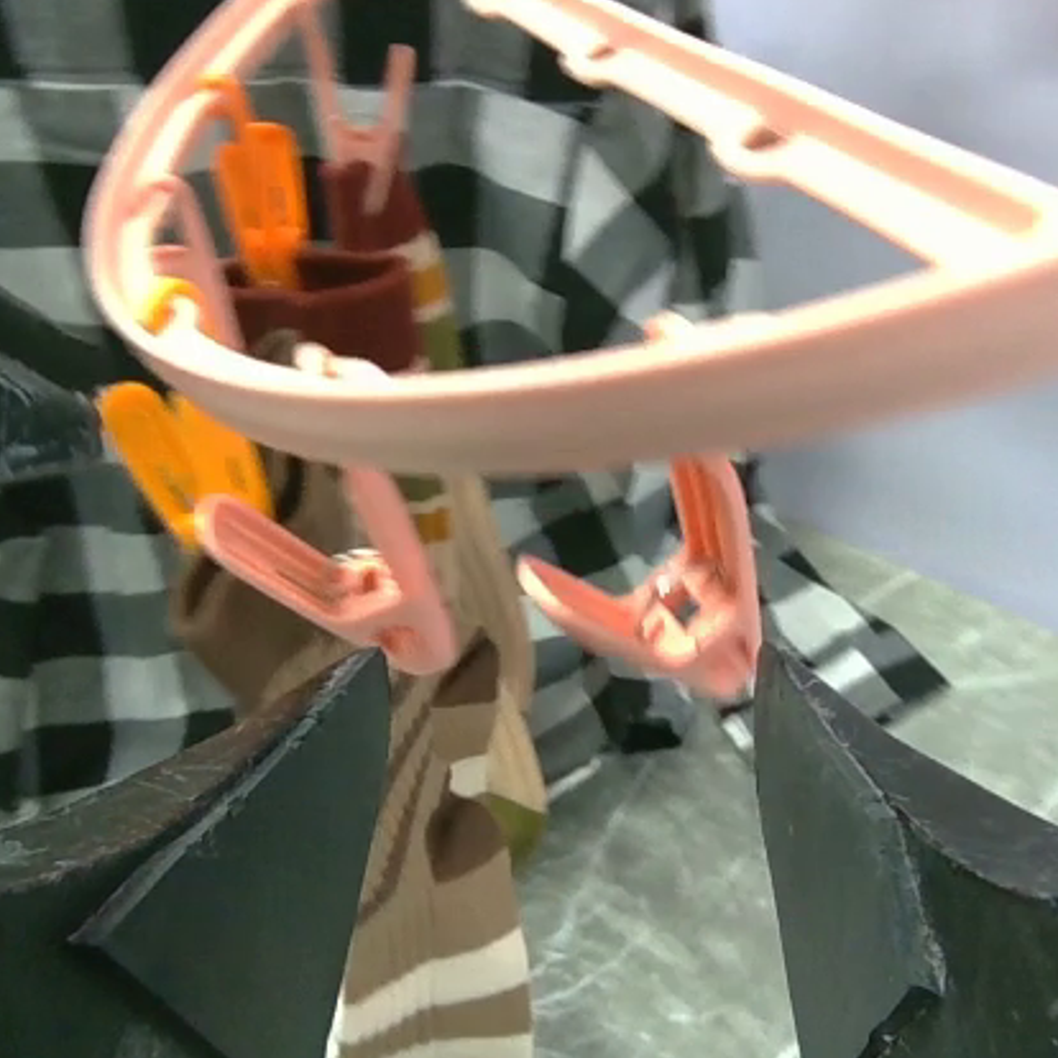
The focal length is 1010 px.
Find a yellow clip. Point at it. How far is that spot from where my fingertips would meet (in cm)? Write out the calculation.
Where the fingertips would meet: pixel (565, 674), depth ≈ 14.9 cm
Yellow clip: pixel (261, 172), depth ≈ 30.8 cm
Ahead = object depth − fingertip depth = 30.8 − 14.9 = 15.9 cm
Right of the fingertips ≈ -9.9 cm
Down from the fingertips ≈ -13.5 cm
Straight-line distance = √(ahead² + right² + down²) = √(15.9² + (-9.9)² + (-13.5)²) = 23.1 cm
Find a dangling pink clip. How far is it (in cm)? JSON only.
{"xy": [374, 599], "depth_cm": 19.3}
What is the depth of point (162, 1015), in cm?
7.5
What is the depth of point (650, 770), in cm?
52.1
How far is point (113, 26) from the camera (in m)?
0.374
